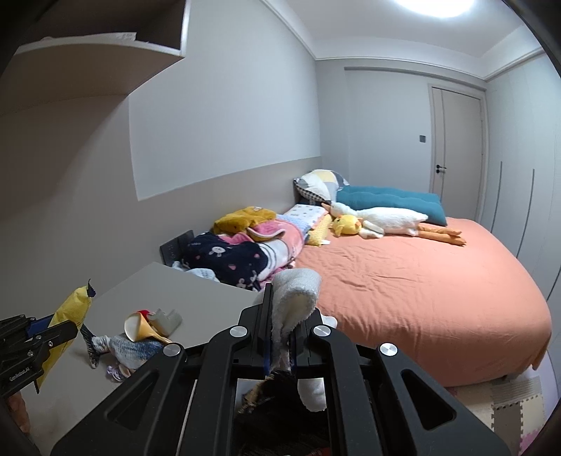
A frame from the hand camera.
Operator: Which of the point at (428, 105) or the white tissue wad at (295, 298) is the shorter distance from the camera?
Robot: the white tissue wad at (295, 298)
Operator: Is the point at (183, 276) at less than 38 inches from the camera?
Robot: yes
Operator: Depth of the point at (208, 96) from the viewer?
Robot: 30.3 inches
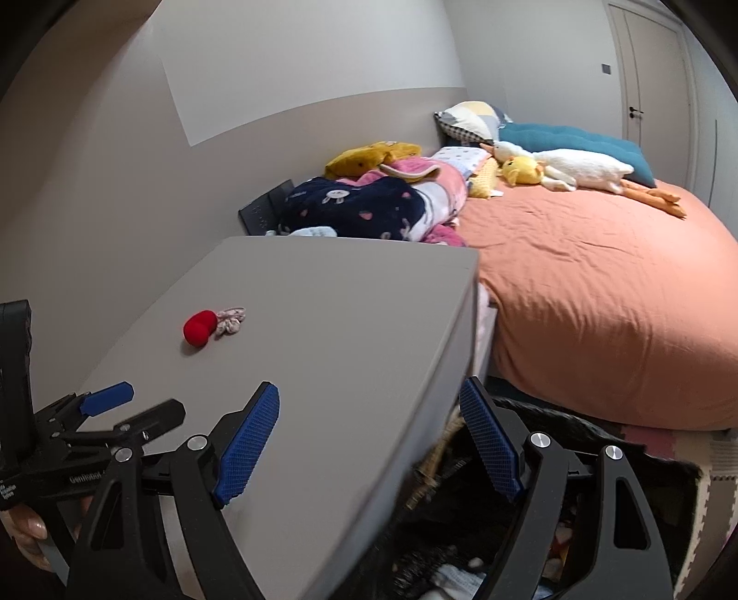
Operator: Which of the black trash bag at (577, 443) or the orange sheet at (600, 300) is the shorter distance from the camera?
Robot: the black trash bag
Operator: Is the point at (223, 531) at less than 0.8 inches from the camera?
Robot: no
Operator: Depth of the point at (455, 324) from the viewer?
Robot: 9.4 inches
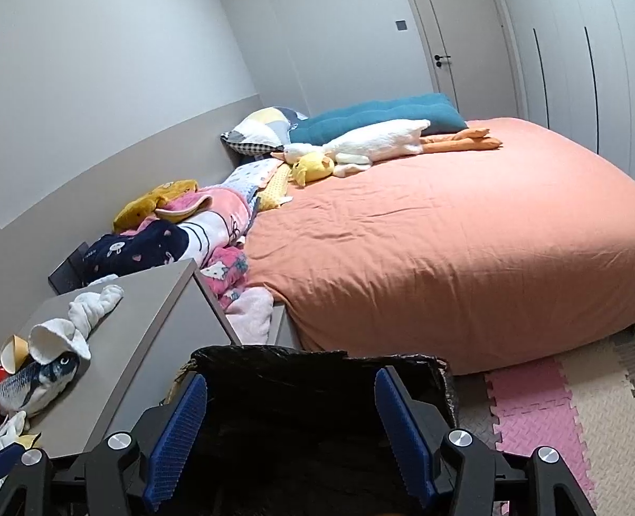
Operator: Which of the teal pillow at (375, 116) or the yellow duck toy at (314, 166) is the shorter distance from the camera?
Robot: the yellow duck toy
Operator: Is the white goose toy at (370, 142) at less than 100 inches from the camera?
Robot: yes
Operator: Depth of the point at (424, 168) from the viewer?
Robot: 50.8 inches
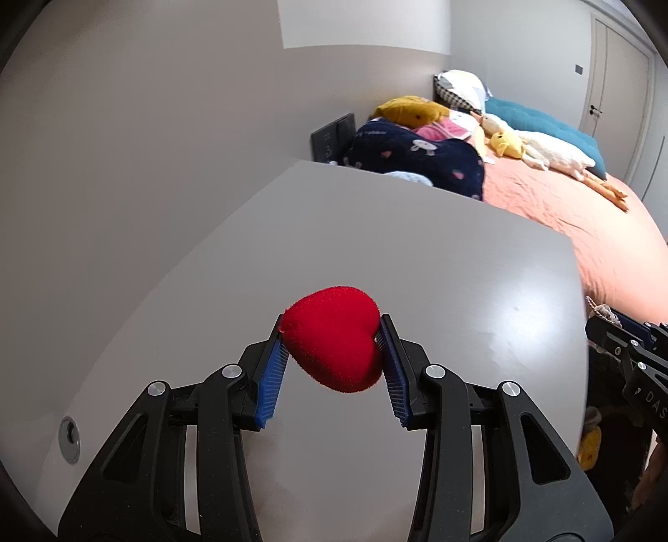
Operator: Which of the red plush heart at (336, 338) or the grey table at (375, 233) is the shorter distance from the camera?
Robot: the red plush heart
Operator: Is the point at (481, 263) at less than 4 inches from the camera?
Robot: no
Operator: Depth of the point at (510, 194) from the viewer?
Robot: 32.0 inches
